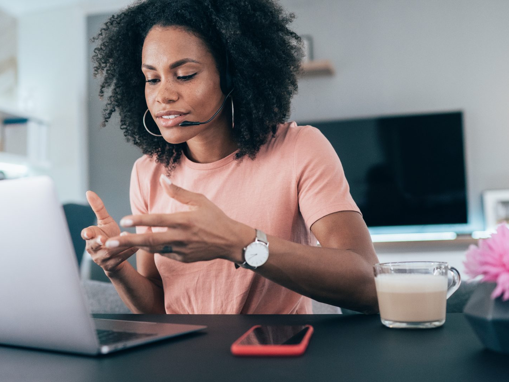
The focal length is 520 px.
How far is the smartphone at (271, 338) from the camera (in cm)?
57.3
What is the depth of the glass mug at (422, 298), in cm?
64.5
